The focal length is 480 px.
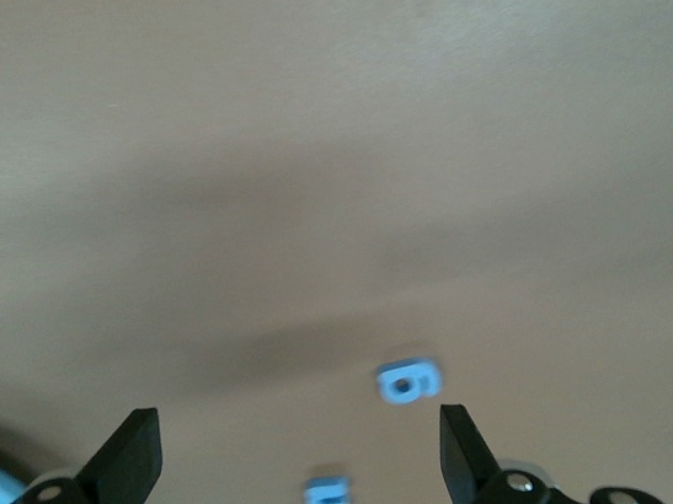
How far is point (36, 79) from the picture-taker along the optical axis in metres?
0.231

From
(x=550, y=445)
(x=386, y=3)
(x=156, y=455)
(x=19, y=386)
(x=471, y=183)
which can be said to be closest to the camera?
(x=156, y=455)

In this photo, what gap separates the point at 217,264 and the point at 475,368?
162 mm

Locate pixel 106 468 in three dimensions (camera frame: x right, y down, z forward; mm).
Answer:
(-55, 52, 114)

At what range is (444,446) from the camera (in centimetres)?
14.5

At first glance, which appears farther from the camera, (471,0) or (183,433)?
(183,433)

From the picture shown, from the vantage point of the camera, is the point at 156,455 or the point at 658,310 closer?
the point at 156,455

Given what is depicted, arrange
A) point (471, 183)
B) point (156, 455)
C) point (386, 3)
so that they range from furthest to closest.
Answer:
1. point (471, 183)
2. point (386, 3)
3. point (156, 455)

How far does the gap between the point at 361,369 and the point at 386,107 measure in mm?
149

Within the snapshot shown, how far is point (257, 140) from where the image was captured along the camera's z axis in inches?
9.57

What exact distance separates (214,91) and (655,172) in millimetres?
236

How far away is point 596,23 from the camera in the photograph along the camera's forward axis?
0.232 meters

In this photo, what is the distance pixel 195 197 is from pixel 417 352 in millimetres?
153

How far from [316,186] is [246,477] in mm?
189

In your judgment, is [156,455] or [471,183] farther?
[471,183]

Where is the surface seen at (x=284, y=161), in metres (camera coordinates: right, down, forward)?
(-0.027, -0.047, 0.246)

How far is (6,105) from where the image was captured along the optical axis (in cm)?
23.4

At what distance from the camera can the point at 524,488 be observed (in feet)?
0.336

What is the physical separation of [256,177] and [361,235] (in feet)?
0.209

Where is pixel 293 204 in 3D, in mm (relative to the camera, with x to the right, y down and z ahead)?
(-23, -25, 253)

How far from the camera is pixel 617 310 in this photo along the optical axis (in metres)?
0.277

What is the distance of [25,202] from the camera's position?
0.814ft

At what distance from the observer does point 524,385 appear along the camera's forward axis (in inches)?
11.36
